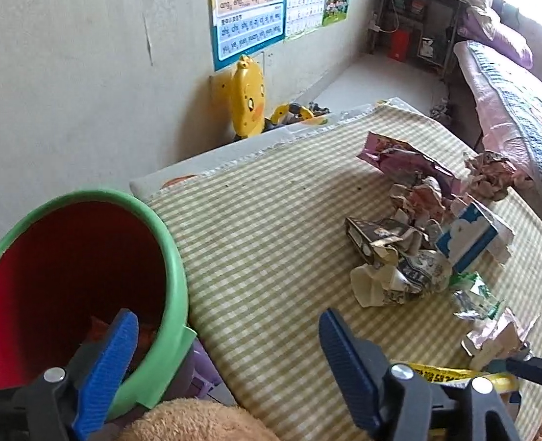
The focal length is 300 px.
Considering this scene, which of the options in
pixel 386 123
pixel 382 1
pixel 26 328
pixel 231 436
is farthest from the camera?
pixel 382 1

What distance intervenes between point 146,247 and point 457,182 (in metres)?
0.407

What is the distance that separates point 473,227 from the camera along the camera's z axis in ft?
0.689

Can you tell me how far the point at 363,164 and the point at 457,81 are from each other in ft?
7.216

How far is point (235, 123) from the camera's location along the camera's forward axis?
73.5cm

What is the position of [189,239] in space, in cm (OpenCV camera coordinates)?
(-8.0, 1.9, 29.3)

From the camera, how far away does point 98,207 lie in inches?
11.12

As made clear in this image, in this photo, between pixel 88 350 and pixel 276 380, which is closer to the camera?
pixel 88 350

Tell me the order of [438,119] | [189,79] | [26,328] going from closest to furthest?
[26,328] → [189,79] → [438,119]

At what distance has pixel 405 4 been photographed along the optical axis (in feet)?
5.943

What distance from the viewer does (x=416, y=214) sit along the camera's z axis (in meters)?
0.294

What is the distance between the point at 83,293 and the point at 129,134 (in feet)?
1.104

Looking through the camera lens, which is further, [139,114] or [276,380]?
[139,114]

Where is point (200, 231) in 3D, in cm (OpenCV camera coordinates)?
(-7.1, 1.1, 30.1)

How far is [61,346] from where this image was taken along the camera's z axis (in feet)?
1.051

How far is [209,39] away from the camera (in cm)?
61.1

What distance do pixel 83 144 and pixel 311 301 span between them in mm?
456

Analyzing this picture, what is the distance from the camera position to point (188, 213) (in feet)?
1.030

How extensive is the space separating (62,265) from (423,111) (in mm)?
1825

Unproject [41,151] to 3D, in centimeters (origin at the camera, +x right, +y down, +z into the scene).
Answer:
(-35.8, -11.7, 37.0)

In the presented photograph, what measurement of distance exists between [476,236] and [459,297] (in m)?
0.102

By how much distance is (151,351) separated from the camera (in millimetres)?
192

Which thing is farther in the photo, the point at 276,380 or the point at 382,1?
the point at 382,1
